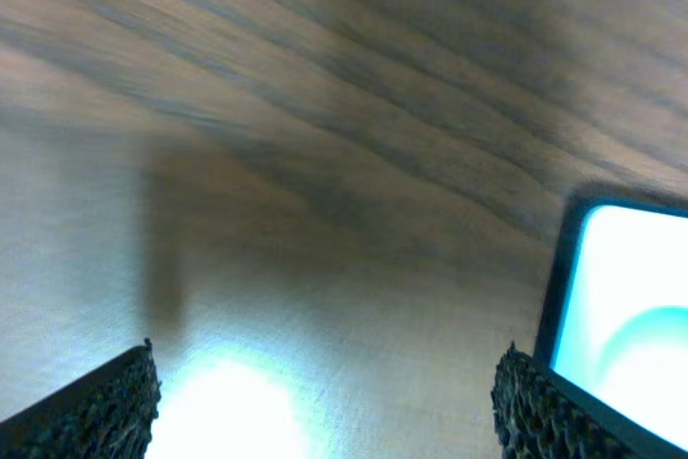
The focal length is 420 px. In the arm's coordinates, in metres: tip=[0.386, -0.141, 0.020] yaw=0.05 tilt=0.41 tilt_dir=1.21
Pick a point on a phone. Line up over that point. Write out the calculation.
Phone: pixel (637, 339)
Going straight down, the gripper lands at: (310, 334)
Gap right in the picture ~ 0.105 m
Gap up in the picture ~ -0.003 m
Picture right, in the arm's axes = (cos(yaw), sin(yaw)) = (cos(0.05), sin(0.05)) = (0.999, 0.050)
Picture up, in the arm's axes = (-sin(yaw), cos(yaw)) = (-0.050, 0.999)
Move = gap right * picture right + gap up * picture up = 0.105 * (0.999, 0.050) + (-0.003) * (-0.050, 0.999) = (0.105, 0.002) m
New position = tip + move = (0.386, -0.141) + (0.105, 0.002) = (0.491, -0.139) m
Distance to move = sqrt(0.105**2 + 0.002**2) = 0.105 m
Lined up before the move (within 0.02 m)? 0.105 >= 0.02, so no
